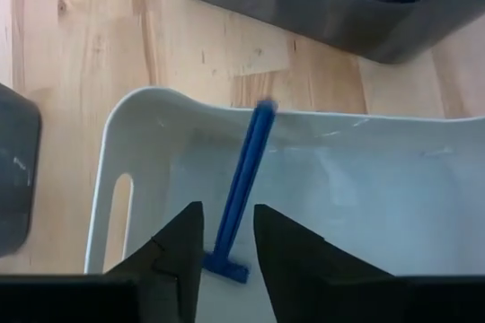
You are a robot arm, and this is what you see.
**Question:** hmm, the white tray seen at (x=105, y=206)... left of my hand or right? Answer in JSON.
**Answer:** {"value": "left"}

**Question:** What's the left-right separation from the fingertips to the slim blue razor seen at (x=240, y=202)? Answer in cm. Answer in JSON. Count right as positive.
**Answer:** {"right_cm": 1.0}

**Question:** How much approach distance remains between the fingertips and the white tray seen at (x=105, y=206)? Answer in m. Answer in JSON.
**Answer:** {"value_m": 0.018}

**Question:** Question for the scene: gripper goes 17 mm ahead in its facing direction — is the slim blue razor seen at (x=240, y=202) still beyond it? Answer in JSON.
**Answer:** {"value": true}

